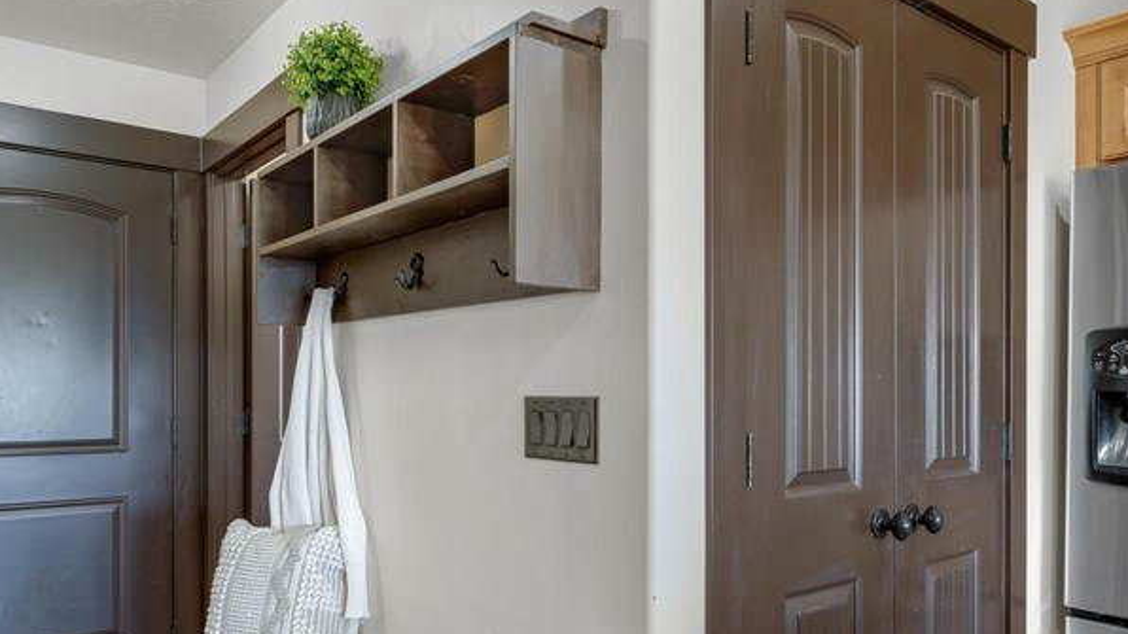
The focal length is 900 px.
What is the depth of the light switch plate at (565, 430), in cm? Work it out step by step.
Edges: (523, 430), (598, 430)
Actual size ≈ 13.7 cm
Size in pixels = 598 − 523 = 75 px
Distance from the camera = focal length × actual size ÷ size in pixels = 900 × 13.7 ÷ 75 = 164.4 cm
